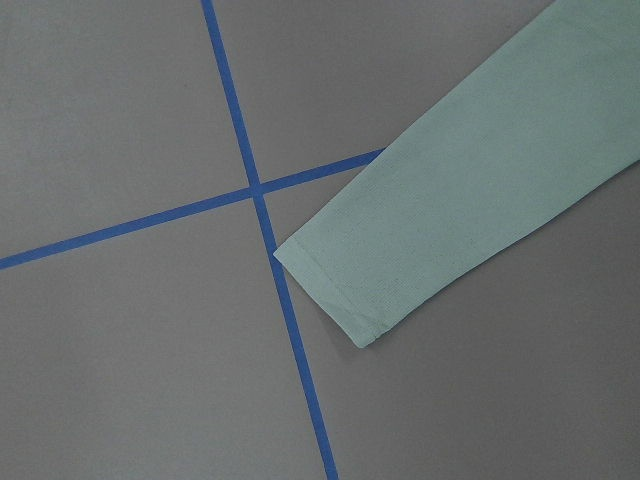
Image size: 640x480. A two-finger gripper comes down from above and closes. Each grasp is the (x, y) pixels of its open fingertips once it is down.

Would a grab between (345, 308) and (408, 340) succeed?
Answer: No

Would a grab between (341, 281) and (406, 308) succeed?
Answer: No

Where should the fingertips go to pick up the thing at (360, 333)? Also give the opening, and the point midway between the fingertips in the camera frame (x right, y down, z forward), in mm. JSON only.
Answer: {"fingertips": [[309, 309], [398, 353]], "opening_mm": 89, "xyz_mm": [30, 79, 417]}

